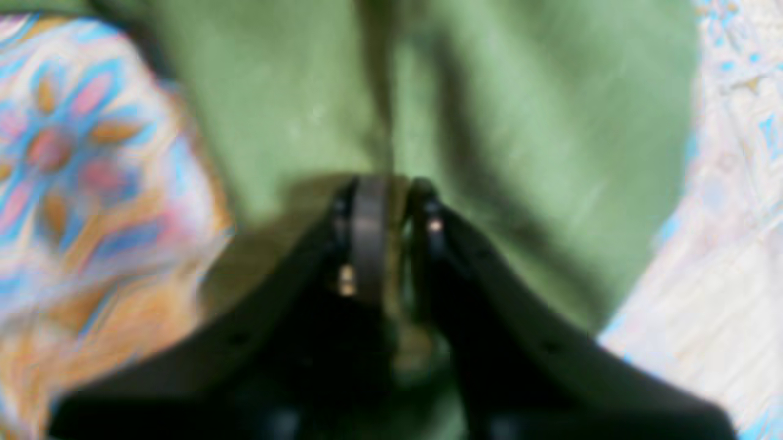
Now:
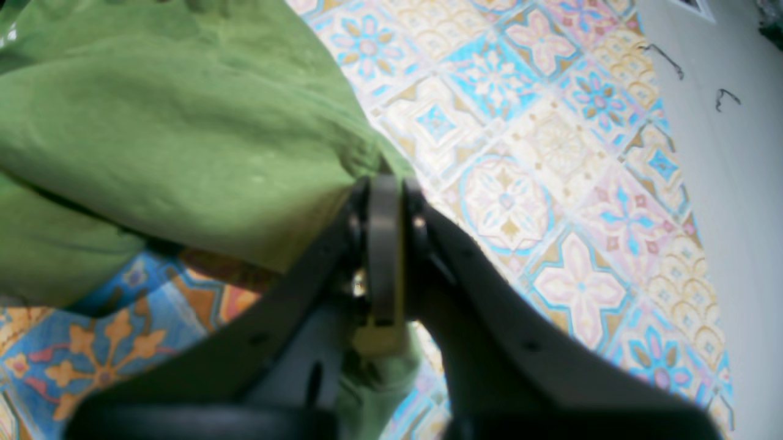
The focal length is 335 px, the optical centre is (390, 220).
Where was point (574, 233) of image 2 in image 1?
out of view
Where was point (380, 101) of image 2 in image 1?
[723, 85]
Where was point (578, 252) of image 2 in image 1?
out of view
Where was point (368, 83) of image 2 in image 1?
[714, 56]
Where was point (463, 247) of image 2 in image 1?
on the gripper
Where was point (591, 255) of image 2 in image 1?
out of view
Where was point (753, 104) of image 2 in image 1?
out of view
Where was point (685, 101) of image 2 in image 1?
out of view
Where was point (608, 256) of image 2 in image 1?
out of view
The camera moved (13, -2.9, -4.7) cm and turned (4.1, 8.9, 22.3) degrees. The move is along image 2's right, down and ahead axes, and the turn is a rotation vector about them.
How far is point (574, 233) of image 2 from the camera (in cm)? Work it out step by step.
Same point in image 1: out of view, so can't triangulate
Depth: about 28.3 cm
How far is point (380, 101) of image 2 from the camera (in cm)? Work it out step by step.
Same point in image 1: (723, 85)
Lens distortion: small
With the camera's turn undone = (723, 85) rotated by (-4.1, -8.9, -22.3) degrees = (567, 35)
Shift in x = 567 - 380 = 187 px
Pixels from centre = 567 - 390 = 177 px
Depth = (focal length * move right - pixels from centre * move ahead) / shift = (335 * 13 - 177 * (-4.7)) / 187 = (4355 - (-831.9)) / 187 = 5186.9 / 187 = 27.7 cm
